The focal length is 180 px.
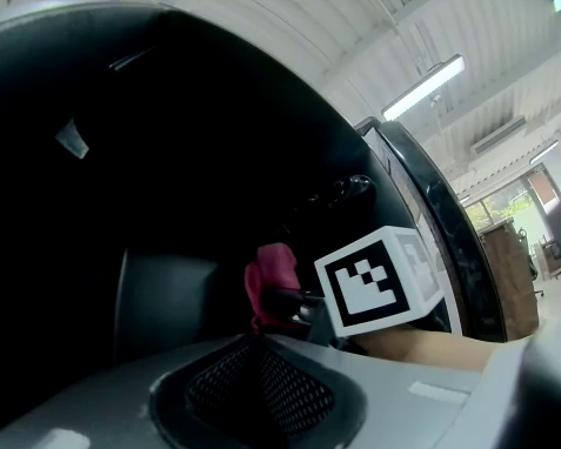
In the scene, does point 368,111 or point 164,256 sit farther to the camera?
point 368,111

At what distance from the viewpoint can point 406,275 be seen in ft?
0.353

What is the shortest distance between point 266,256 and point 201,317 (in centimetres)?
16.7

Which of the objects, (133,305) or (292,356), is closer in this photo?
(292,356)

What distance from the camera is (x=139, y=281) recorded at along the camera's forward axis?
223 millimetres

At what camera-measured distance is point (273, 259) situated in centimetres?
24.8

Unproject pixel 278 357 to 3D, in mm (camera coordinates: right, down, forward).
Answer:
(1, 64, 71)

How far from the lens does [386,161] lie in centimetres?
27.1

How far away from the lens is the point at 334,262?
0.475 ft

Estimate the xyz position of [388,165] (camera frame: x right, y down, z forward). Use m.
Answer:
(0.173, -0.097, 0.266)

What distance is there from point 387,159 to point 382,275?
23.1 cm

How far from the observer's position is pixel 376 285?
11.8 cm

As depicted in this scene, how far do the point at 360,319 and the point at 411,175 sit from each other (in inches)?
8.69

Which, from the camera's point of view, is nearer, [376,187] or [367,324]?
[367,324]

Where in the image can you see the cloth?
(272, 275)

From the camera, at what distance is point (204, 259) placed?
324mm

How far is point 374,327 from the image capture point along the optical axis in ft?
0.355
